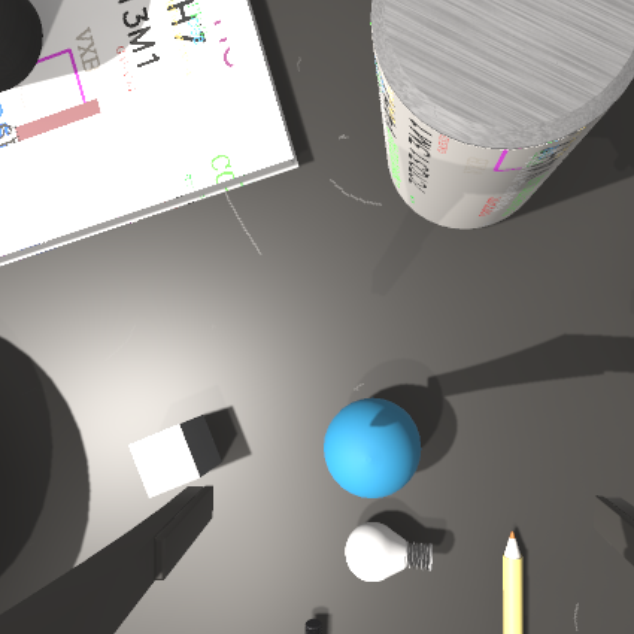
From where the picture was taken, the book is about 238 mm away.
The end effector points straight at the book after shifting 148 mm left and 145 mm up.
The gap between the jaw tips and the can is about 116 mm.
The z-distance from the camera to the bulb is 214 mm.
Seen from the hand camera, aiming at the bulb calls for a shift down.
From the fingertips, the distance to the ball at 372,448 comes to 62 mm.
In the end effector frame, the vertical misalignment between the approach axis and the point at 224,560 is 70 mm down.
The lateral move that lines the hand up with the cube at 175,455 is 96 mm left.
